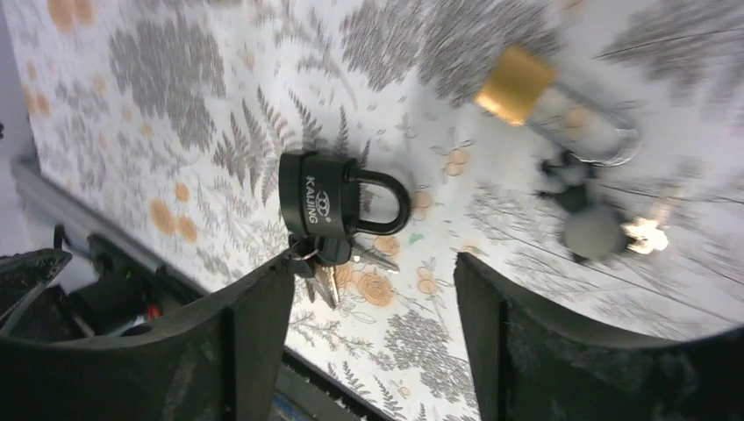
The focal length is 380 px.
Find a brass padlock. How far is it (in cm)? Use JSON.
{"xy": [516, 83], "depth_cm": 17.5}
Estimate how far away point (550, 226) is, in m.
0.20
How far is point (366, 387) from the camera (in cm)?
32.1
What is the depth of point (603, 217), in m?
0.18
